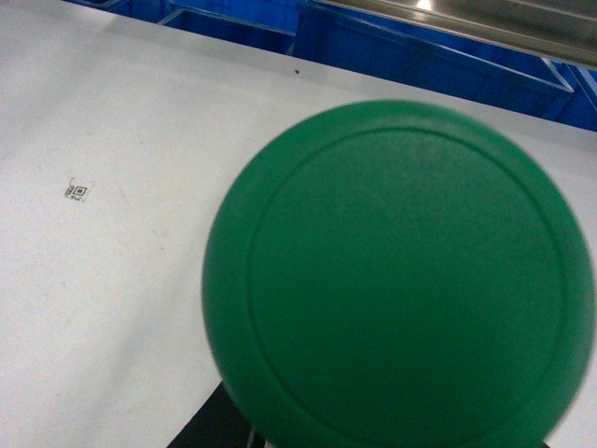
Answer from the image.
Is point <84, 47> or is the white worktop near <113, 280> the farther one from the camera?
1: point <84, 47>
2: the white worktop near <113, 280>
1: point <84, 47>
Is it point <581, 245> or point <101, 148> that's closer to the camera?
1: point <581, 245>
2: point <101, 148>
1: point <581, 245>
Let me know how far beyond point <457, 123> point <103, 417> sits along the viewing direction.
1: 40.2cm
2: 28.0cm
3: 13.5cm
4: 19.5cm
3: 13.5cm
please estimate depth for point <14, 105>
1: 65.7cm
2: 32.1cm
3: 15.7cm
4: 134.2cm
2: 32.1cm
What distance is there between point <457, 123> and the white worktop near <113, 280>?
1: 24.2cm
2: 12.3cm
1: 24.2cm
